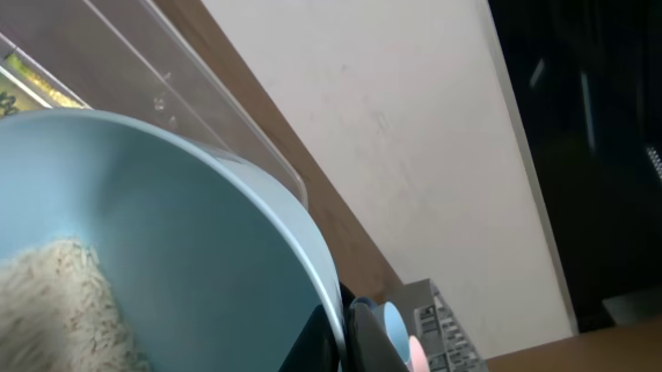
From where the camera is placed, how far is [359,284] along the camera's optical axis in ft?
2.23

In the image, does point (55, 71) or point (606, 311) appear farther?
point (606, 311)

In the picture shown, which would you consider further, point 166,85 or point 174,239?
point 166,85

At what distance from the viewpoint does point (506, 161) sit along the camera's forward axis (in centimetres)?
72.2

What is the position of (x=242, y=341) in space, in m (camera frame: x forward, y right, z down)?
(0.132, -0.031, 0.054)

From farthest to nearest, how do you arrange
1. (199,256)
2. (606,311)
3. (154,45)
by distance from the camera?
1. (606,311)
2. (154,45)
3. (199,256)

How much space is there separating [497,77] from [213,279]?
24.50 inches

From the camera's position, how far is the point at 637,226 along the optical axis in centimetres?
91.9

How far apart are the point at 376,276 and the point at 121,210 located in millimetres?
697

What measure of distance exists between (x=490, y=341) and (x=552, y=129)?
695 mm

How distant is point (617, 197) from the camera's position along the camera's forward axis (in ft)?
2.82

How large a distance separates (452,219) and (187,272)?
2.455 ft

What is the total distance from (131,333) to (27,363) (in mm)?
29

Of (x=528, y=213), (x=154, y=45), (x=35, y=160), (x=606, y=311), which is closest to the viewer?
(x=35, y=160)

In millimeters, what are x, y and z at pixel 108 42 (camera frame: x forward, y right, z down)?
(281, -164, -106)

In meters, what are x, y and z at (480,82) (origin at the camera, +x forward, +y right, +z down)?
(0.625, 0.252, -0.173)

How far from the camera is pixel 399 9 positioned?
55.6cm

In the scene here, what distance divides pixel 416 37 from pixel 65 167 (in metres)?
0.56

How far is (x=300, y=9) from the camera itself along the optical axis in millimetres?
555

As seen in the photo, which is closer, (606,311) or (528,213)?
(528,213)

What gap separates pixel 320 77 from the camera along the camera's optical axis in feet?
2.03

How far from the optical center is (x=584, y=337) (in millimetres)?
1098

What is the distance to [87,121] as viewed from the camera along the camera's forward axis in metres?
0.10
